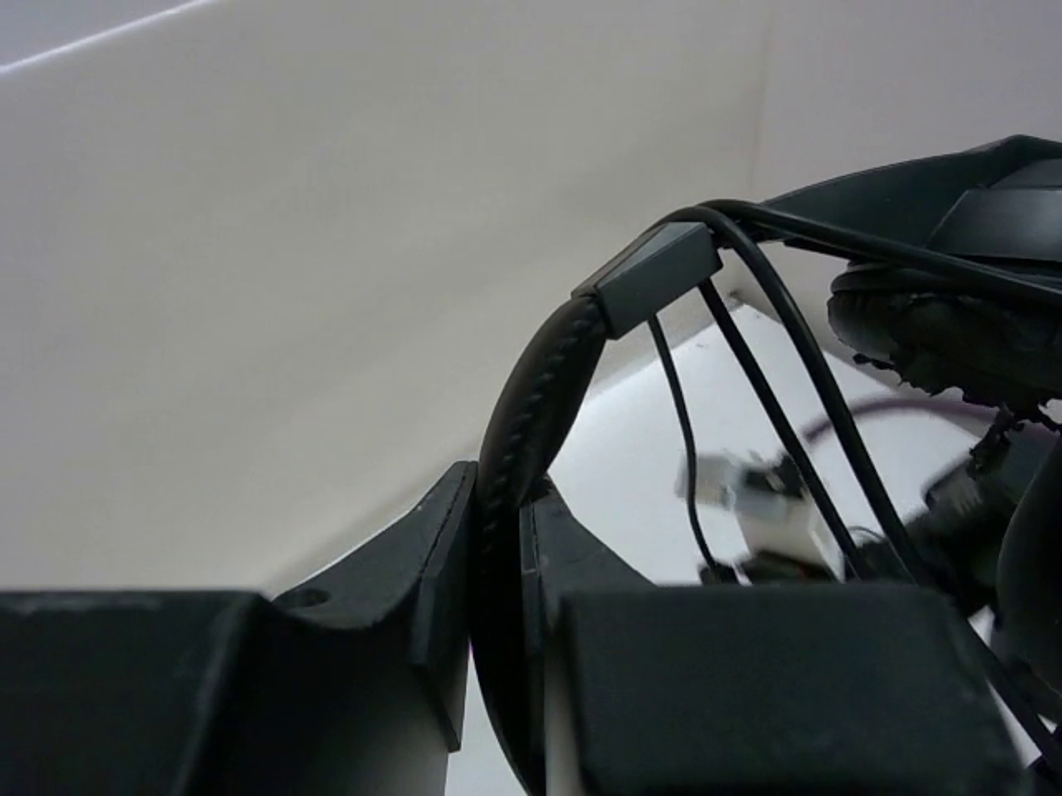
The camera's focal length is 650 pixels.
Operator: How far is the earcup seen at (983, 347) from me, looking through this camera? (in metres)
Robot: 0.12 metres
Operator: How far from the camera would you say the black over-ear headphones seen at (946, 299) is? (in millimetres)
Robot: 118 millimetres
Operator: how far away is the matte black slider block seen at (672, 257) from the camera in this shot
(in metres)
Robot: 0.12 metres
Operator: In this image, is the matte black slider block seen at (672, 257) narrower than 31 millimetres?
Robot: yes
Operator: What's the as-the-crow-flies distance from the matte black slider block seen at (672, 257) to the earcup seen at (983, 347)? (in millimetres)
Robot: 59 millimetres
